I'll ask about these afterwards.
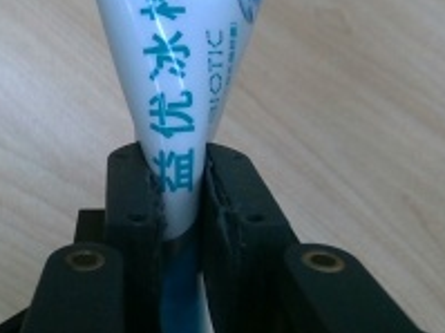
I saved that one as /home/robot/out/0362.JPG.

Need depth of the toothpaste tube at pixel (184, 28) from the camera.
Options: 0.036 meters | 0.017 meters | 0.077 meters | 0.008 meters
0.077 meters
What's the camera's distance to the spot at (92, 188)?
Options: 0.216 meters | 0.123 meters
0.216 meters
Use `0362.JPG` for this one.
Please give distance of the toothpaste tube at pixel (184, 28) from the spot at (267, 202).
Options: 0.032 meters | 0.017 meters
0.032 meters
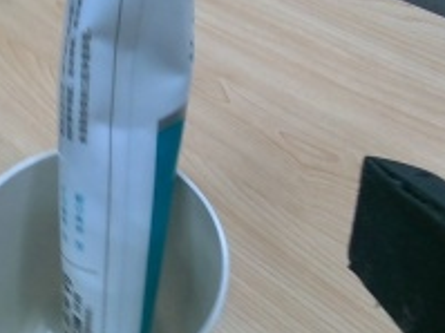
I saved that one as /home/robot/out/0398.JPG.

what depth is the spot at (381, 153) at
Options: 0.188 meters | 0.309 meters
0.309 meters
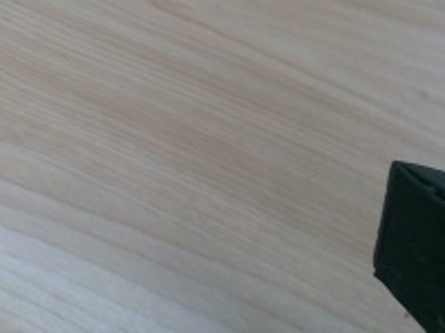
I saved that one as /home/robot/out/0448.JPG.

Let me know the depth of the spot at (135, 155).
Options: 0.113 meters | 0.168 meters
0.168 meters
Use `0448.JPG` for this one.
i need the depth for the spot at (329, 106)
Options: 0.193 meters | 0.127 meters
0.193 meters
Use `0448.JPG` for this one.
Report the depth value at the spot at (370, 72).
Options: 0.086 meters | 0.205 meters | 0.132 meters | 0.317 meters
0.205 meters
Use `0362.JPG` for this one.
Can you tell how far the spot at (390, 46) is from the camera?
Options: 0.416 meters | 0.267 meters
0.267 meters
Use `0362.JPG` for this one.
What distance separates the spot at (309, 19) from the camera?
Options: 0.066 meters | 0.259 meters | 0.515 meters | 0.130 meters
0.259 meters
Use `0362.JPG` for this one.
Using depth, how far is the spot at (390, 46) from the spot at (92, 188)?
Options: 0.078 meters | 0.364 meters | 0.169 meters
0.169 meters
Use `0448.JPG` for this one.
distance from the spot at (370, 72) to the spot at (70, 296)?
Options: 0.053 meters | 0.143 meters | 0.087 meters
0.143 meters
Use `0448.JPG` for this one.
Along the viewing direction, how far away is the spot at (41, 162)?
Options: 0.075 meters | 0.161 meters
0.161 meters
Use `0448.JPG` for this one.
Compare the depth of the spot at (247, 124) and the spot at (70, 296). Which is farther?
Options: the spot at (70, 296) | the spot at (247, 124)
the spot at (247, 124)
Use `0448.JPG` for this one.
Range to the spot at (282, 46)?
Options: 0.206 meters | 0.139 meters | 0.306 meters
0.206 meters
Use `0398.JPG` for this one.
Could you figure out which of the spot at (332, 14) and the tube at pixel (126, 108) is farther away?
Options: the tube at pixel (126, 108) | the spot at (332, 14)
the spot at (332, 14)
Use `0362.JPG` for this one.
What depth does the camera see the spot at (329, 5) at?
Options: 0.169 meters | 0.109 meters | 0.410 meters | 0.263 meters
0.263 meters
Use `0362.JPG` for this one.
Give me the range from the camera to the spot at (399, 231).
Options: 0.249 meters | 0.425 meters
0.249 meters
